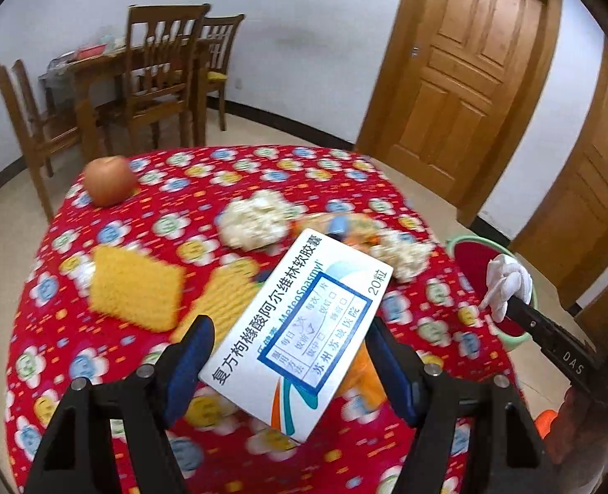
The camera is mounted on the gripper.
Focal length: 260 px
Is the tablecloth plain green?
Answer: No, it's red with flowers.
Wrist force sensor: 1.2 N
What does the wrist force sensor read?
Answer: 1.2 N
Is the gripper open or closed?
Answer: Open.
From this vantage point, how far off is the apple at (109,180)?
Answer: The camera is 24 centimeters from the apple at (109,180).
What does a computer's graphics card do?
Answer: It processes and produces the images shown on the screen.
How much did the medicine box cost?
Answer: Can't tell from the photo.
